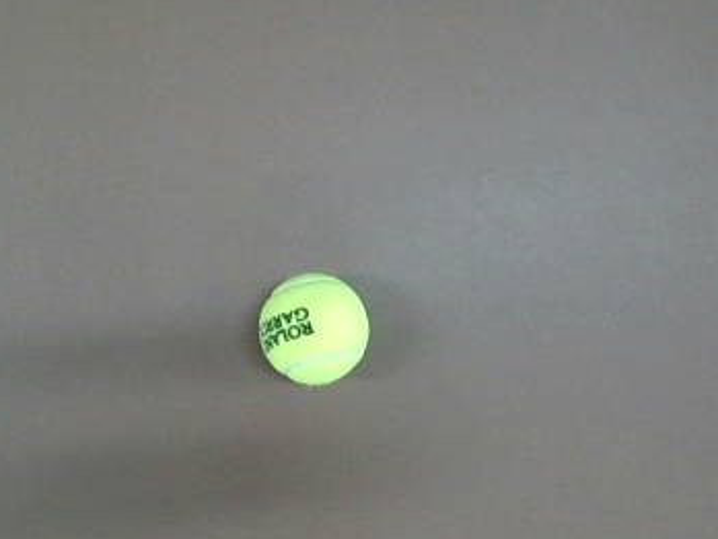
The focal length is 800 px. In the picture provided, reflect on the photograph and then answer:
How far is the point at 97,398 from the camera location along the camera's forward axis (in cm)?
52.2

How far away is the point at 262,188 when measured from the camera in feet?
1.718

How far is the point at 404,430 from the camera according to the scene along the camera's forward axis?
521mm

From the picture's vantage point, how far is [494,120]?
52.3 centimetres

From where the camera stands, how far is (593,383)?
521 mm

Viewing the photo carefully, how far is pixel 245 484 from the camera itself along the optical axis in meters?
0.521

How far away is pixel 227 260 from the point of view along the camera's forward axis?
1.716 ft

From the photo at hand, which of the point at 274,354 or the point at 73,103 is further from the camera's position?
the point at 73,103

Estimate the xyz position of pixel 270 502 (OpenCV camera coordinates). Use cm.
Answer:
(-5.9, 15.5, 52.1)

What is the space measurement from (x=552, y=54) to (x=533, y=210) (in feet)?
0.336

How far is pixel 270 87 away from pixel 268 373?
0.186m

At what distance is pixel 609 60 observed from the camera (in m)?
0.524

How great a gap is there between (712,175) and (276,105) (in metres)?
0.290

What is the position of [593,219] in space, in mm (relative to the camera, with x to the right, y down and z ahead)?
(154, -33, 522)

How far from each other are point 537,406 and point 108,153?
12.85 inches

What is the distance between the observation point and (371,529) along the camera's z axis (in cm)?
52.0

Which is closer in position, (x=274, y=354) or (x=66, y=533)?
(x=274, y=354)

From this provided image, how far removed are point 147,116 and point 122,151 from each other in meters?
0.028

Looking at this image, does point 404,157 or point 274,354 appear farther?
point 404,157

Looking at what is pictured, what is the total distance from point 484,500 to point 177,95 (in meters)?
0.333

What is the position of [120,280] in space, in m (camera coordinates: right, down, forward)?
(-0.156, 0.008, 0.523)
